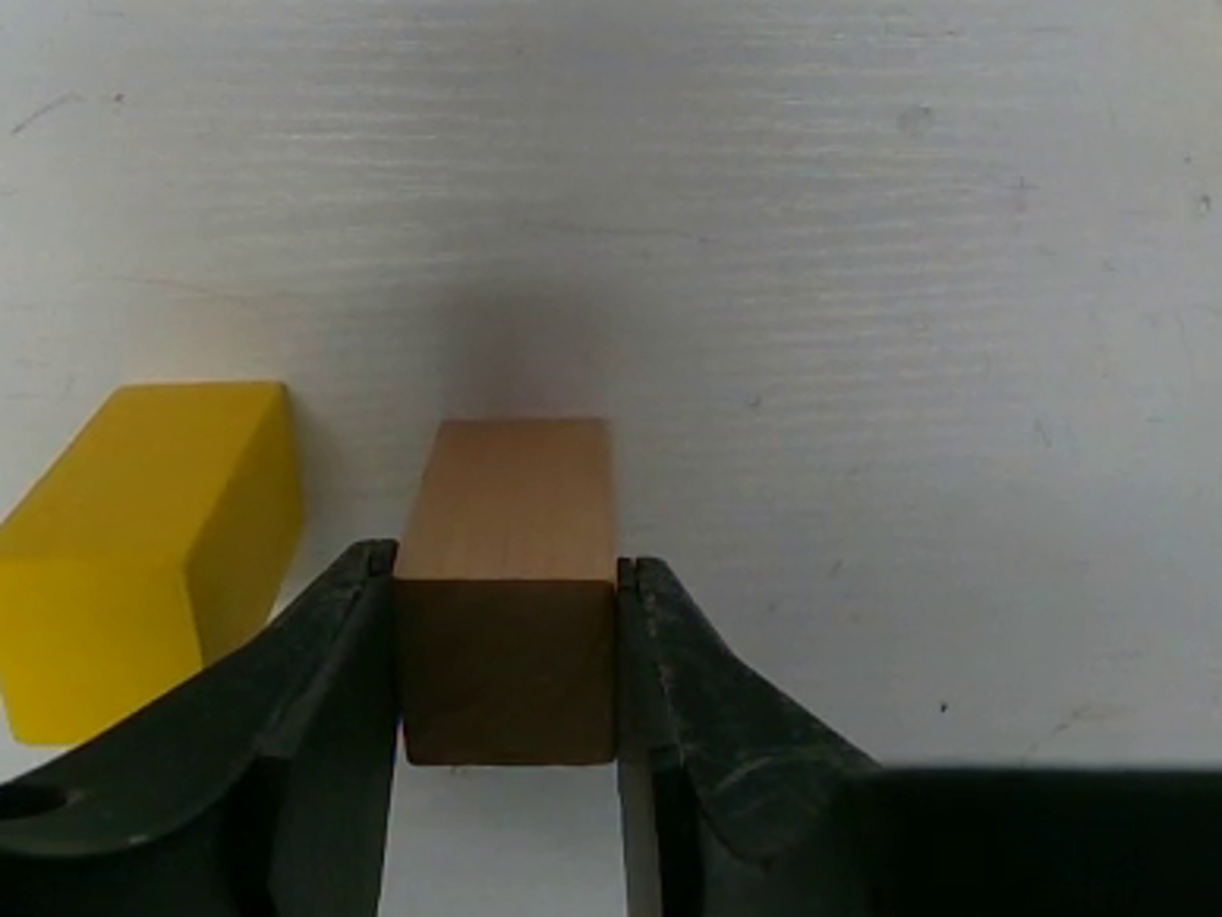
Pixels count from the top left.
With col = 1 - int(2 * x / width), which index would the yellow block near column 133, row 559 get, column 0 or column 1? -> column 1
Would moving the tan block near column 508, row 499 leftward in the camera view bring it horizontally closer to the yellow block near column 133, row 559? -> yes
